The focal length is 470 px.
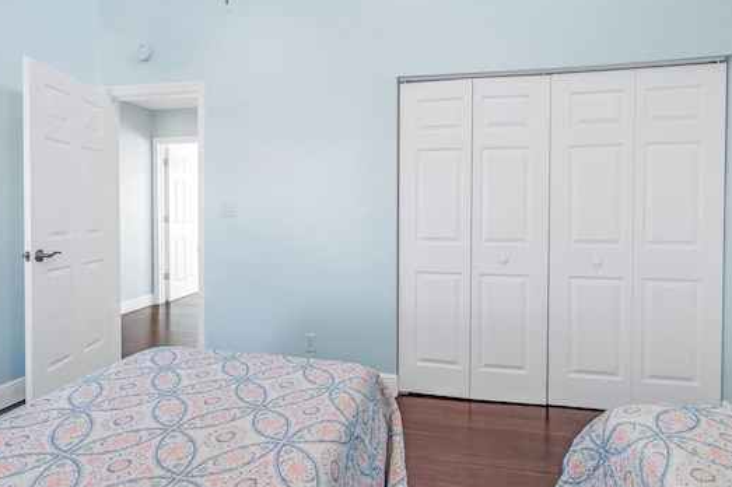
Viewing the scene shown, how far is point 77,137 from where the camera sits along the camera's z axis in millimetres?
2866

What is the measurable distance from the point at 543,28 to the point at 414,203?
1238 millimetres

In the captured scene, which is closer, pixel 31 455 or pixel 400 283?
pixel 31 455

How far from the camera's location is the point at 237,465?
37.6 inches

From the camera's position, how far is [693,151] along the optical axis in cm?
274

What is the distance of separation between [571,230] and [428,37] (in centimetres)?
143

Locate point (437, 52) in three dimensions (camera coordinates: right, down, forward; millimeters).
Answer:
(425, -1152, 2904)

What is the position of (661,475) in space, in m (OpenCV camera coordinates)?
(0.62, 0.49, 1.04)

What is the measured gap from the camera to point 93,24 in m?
3.24

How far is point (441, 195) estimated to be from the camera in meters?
2.97

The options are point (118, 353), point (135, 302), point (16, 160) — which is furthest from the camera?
point (135, 302)

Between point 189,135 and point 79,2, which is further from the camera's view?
point 189,135

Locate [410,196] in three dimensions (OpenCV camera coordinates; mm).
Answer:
(275, -293, 2995)

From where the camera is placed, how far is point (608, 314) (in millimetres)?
2852

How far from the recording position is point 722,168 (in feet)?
8.90

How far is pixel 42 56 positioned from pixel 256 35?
52.6 inches

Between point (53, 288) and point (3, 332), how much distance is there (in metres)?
0.40

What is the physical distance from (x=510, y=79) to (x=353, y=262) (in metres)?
1.45

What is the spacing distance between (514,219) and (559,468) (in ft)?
4.50

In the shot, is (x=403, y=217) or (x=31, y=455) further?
(x=403, y=217)

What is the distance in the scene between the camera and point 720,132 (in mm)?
2709

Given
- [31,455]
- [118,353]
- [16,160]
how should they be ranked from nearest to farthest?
[31,455], [16,160], [118,353]

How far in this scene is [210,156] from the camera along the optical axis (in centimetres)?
315
